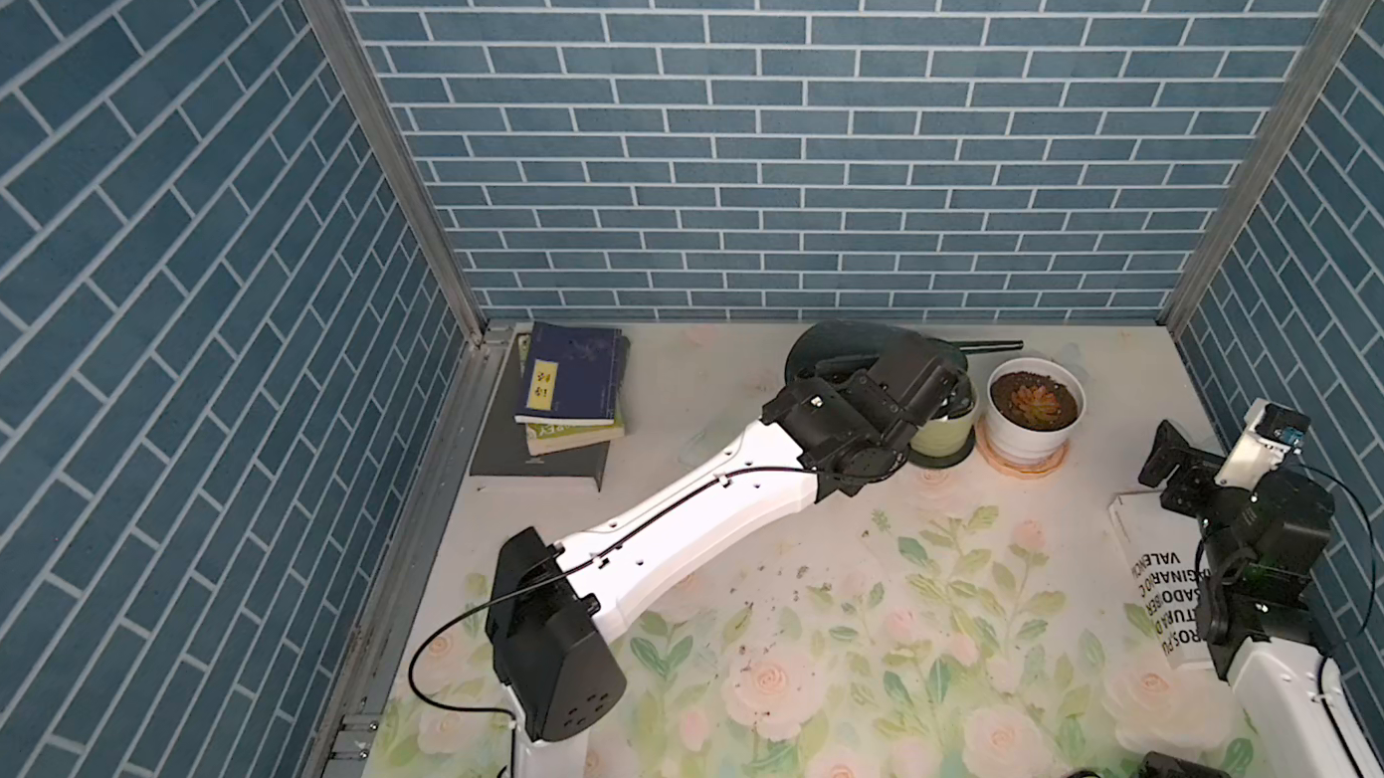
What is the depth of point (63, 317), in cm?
55.8
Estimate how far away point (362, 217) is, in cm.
96.1
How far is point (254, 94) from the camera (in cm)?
76.3
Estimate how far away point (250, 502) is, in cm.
75.6
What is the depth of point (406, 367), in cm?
106.2
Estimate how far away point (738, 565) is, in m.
0.958
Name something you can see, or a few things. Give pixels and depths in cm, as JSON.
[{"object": "dark blue book", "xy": [557, 351], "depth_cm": 108.7}]
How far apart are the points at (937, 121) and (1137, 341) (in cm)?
53.6
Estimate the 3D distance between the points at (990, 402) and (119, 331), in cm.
90.9
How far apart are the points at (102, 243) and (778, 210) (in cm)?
75.1
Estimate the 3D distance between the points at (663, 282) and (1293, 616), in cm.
94.7
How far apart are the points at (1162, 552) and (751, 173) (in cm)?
74.7
